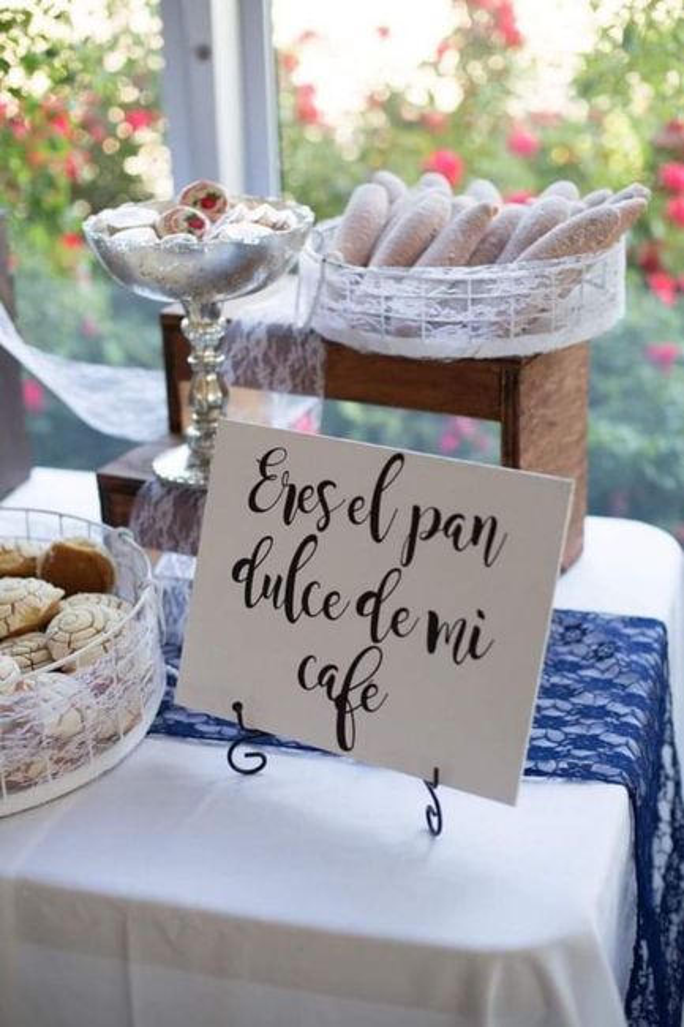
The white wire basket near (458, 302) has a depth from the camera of 2.0m.
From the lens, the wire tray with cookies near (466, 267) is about 2.1m away.
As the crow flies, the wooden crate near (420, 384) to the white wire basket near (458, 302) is 0.1m.
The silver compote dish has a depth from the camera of 2.1m.
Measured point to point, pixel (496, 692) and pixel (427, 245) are 0.5m apart.
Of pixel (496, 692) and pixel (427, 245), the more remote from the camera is pixel (427, 245).
